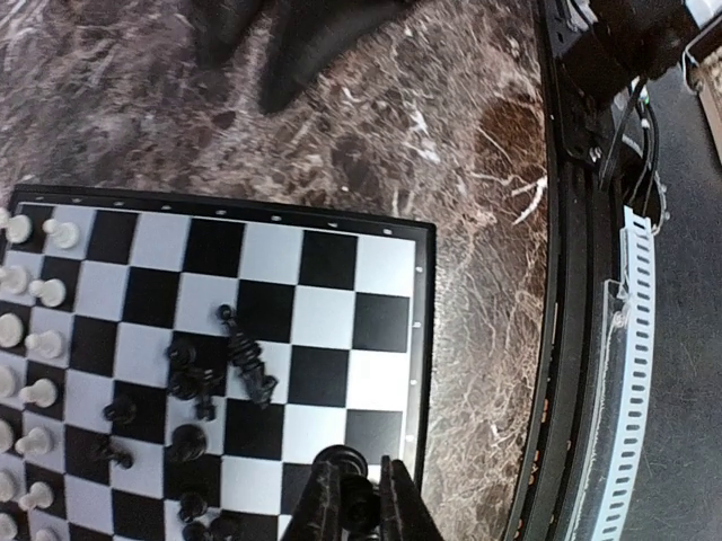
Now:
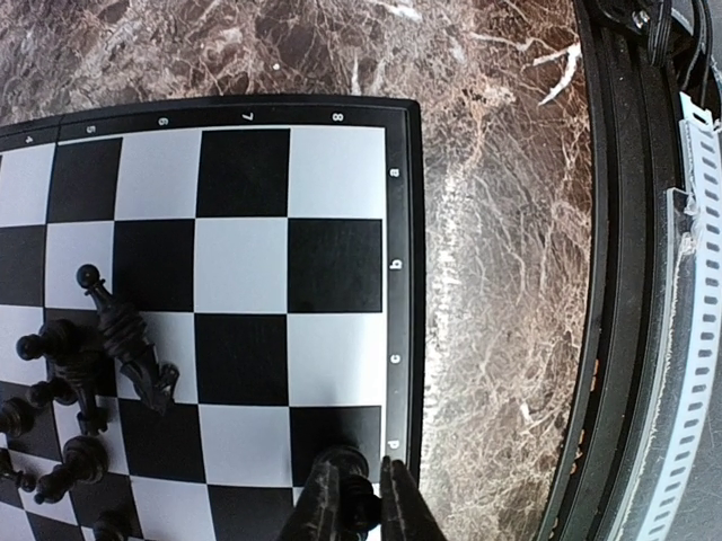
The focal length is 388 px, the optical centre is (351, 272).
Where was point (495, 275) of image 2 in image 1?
[476, 337]
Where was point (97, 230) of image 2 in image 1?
[224, 283]
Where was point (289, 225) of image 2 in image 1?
[355, 296]
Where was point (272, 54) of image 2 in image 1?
[342, 179]
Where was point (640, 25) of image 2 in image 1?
[594, 159]
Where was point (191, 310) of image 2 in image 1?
[288, 342]
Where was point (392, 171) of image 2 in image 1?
[417, 268]
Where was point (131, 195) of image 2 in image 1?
[251, 264]
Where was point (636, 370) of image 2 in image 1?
[577, 408]
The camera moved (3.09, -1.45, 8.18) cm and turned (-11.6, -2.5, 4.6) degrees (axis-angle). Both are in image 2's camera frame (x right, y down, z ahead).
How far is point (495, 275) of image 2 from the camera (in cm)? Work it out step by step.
Same point in image 1: (476, 337)
Lens distortion: too large to triangulate
Estimated depth ≈ 15.0 cm
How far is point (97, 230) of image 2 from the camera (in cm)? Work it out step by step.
Same point in image 1: (224, 283)
Lens distortion: too large to triangulate
Estimated depth ≈ 11.8 cm
